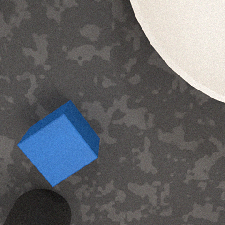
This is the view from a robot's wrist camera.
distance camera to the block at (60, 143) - 18 centimeters
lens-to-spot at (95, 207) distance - 23 centimeters
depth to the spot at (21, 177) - 22 centimeters
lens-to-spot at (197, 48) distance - 18 centimeters
